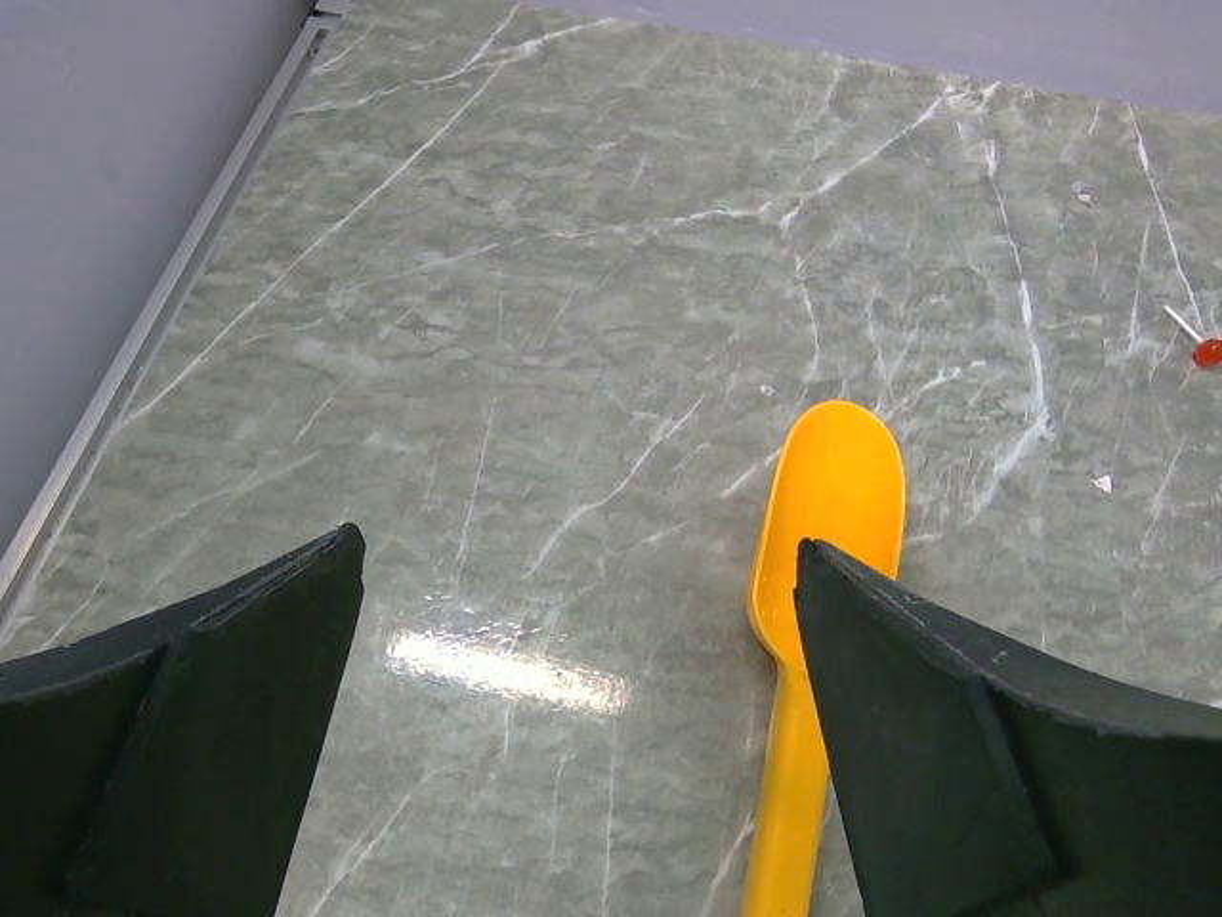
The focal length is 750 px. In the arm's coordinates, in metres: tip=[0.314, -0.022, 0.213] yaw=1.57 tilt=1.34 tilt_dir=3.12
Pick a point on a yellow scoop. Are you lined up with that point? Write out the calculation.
Yellow scoop: pixel (837, 488)
Going straight down, the gripper lands at: (574, 705)
Gap right in the image: about 0.109 m
Gap up in the image: about 0.082 m
Image right, in the arm's axes = (cos(yaw), sin(yaw)) = (cos(1.57), sin(1.57)) = (0.001, 1.000)
Image up, in the arm's axes = (-sin(yaw), cos(yaw)) = (-1.000, 0.001)
Move = gap right * image right + gap up * image up = 0.109 * (0.001, 1.000) + 0.082 * (-1.000, 0.001) = (-0.082, 0.109) m
Goal = tip + move = (0.314, -0.022) + (-0.082, 0.109) = (0.232, 0.087) m
Length of the move = sqrt((-0.082)^2 + 0.109^2) = 0.136 m
Lined up (within 0.02 m)? 0.136 >= 0.02, so no
